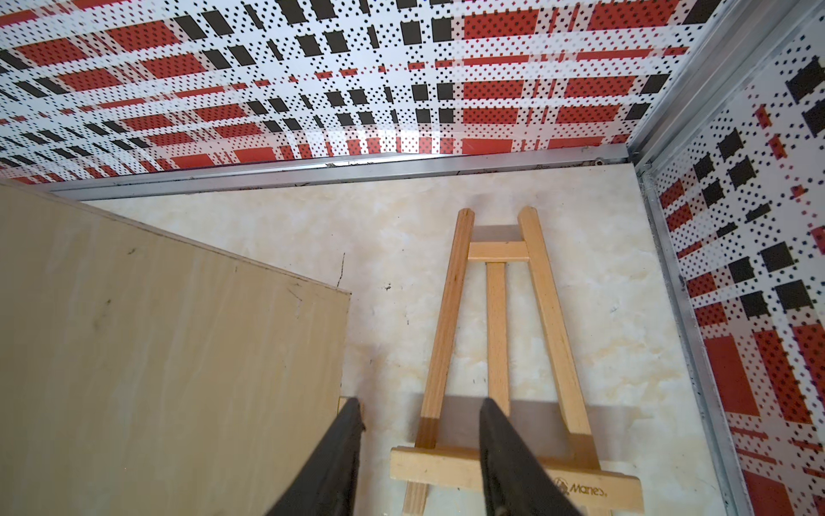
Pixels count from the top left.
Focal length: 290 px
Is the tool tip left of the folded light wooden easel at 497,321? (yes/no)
Yes
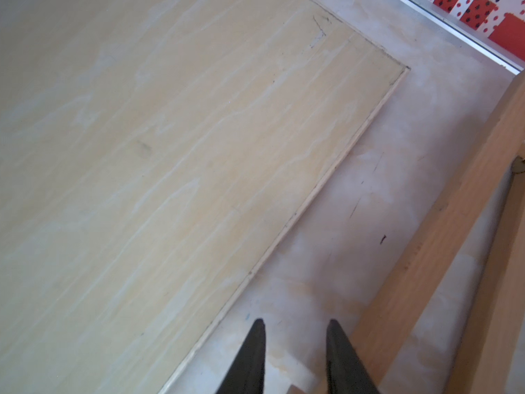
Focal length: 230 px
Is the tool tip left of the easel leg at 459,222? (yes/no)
Yes
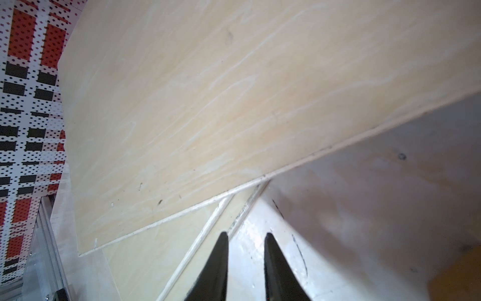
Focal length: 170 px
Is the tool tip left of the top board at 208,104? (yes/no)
No
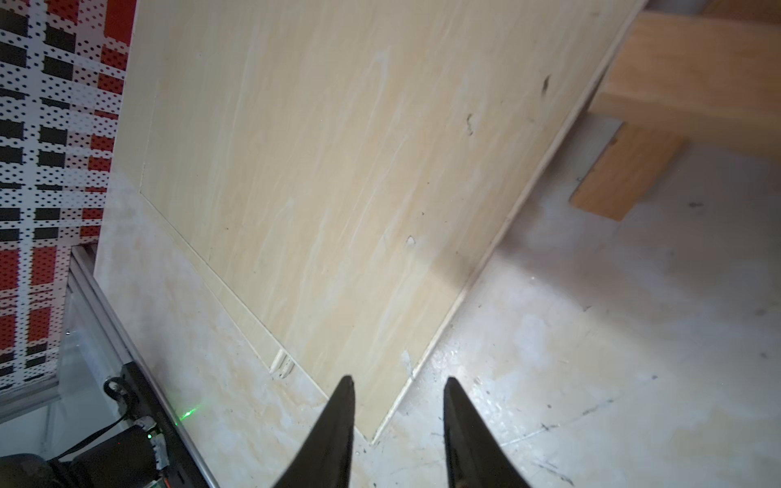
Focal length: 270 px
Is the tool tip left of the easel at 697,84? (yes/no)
Yes
